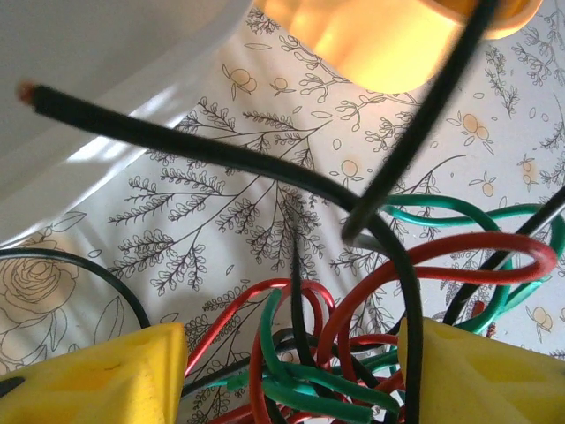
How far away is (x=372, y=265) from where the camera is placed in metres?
0.162

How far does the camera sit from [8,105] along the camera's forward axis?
129 millimetres

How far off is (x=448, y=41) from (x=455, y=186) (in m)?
0.090

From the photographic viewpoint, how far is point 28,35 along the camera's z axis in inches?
5.43

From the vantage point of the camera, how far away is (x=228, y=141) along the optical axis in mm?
157

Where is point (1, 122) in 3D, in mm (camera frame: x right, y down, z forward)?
(-106, -34, 127)

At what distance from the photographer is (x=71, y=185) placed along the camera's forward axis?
12.5cm

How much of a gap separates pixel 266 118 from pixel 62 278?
107 mm

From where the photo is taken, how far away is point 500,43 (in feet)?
0.780

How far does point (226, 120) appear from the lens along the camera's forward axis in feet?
0.519

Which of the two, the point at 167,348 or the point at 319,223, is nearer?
the point at 167,348

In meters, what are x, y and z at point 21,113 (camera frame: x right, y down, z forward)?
(-0.101, -0.038, 0.130)

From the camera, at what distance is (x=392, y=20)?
0.128 m

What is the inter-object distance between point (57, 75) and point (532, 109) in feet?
0.903

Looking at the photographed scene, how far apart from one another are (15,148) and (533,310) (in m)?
0.254

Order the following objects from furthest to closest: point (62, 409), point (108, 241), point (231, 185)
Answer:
1. point (231, 185)
2. point (108, 241)
3. point (62, 409)

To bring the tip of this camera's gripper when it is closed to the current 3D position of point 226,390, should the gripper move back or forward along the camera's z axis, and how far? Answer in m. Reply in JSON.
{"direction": "forward", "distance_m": 0.035}

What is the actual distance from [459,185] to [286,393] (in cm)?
15.5

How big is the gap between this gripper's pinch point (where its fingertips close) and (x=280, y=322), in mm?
50

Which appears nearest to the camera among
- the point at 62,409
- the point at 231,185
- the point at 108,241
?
the point at 62,409

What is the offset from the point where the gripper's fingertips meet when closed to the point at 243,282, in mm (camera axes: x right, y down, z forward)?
(-19, -6, 48)

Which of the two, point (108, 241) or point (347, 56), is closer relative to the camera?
point (108, 241)

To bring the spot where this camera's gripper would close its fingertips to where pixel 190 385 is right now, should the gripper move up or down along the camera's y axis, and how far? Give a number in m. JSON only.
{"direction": "down", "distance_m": 0.029}

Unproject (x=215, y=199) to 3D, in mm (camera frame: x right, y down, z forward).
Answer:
(-30, -6, 147)

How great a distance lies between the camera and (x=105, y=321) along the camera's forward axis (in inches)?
4.83
